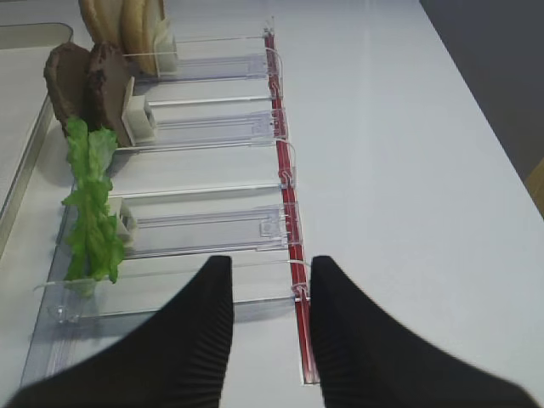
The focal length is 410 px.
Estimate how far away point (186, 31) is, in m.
0.514
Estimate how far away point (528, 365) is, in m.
0.272
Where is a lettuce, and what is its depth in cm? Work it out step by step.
Pixel: (93, 240)
Endpoints: (90, 133), (95, 279)
Size in the image = √((95 - 90)² + (279 - 133)²) = 146 px
Actual size ≈ 8.8 cm
Depth = focal length · actual size / size in the image = 410 · 8.8 / 146 = 24.7 cm
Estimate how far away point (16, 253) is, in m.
0.328
